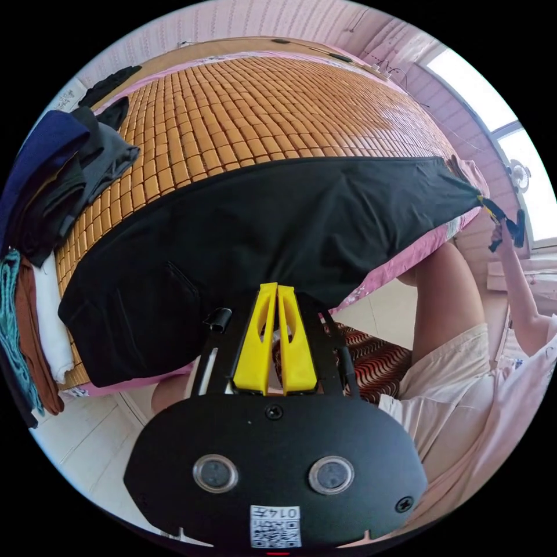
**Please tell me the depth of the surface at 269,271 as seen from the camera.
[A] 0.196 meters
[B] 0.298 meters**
A

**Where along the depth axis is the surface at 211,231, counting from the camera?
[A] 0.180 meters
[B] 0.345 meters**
A

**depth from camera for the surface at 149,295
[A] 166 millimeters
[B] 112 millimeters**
A

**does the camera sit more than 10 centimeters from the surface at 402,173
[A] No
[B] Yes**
B

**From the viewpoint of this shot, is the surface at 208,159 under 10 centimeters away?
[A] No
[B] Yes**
A

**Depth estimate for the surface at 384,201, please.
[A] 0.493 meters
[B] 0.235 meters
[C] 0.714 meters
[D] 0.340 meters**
B

